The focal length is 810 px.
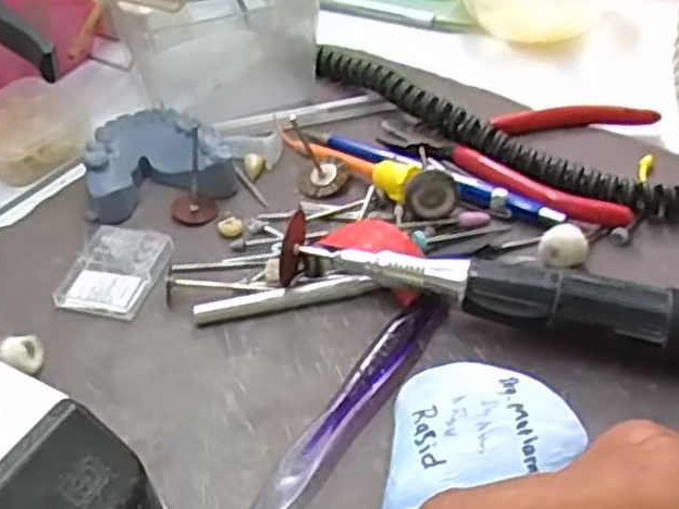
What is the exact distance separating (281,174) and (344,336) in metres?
0.108

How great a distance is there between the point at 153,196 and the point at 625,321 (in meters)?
0.216

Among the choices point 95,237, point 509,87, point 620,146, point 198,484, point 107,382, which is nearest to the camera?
point 198,484

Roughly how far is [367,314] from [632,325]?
0.098 m

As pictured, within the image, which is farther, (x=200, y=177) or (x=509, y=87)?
(x=509, y=87)

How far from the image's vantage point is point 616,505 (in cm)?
16.4

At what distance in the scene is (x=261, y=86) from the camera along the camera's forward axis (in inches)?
17.46

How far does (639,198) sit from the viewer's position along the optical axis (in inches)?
13.95

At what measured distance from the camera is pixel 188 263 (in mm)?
345

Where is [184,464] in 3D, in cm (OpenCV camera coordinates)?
(-5.2, 7.1, 27.3)

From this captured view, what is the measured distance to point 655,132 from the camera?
0.409 m

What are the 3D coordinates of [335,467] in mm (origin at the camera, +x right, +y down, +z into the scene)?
(-1, 71, 271)

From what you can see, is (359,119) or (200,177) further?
(359,119)

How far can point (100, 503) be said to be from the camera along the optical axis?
8.06 inches

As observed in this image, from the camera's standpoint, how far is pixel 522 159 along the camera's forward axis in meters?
0.378

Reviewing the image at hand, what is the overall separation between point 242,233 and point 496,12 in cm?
21.6

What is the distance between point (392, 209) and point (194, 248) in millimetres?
89

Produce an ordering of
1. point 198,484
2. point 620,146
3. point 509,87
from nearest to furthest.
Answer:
1. point 198,484
2. point 620,146
3. point 509,87

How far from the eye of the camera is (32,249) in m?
0.358

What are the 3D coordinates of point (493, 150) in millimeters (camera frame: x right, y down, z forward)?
(72, -49, 383)

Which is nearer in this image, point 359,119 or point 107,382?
point 107,382

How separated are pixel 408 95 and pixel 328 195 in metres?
0.070

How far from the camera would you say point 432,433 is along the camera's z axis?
25.1 cm
